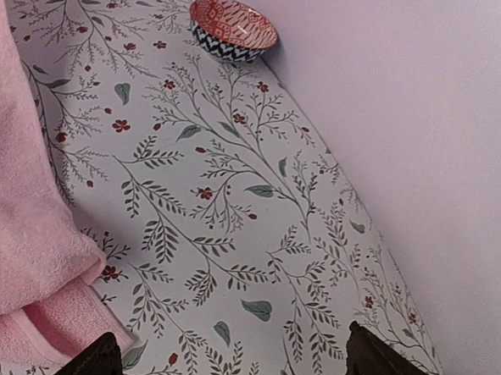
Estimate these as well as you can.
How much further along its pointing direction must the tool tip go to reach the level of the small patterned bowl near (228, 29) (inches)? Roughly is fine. 15 inches
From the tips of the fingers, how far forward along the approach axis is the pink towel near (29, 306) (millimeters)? 63 millimeters
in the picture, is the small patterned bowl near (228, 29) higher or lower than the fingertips Higher
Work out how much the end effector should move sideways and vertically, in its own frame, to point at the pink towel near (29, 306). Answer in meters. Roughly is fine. Left 0.16 meters; down 0.06 meters
